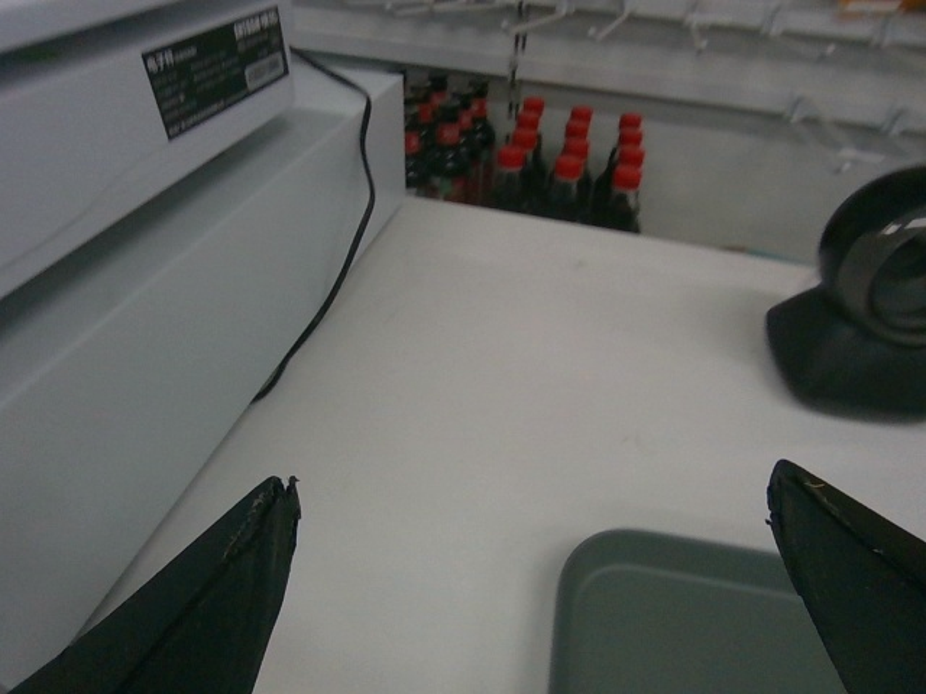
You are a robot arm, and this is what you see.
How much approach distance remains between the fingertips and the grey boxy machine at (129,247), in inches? 6.0in
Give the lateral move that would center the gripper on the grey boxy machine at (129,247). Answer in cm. left: 14.7cm
